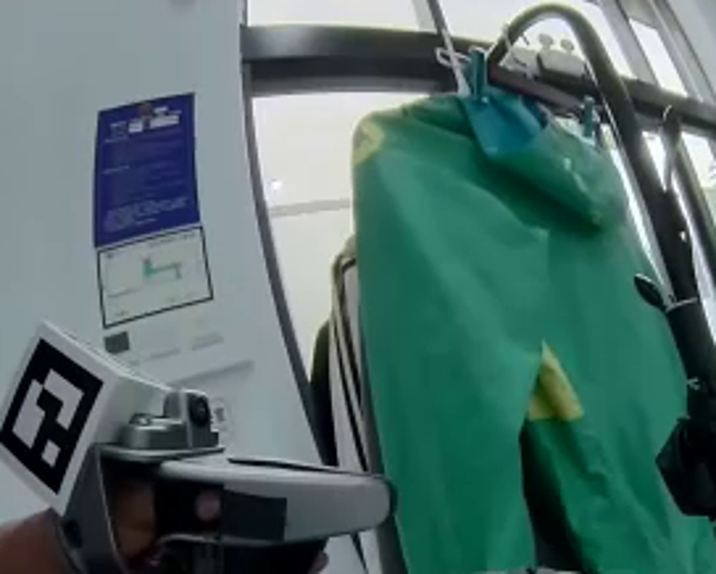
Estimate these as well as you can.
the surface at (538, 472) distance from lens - 299 mm
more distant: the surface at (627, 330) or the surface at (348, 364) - The surface at (348, 364)
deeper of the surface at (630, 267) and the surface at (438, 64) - The surface at (438, 64)
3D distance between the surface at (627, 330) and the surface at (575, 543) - 250 mm
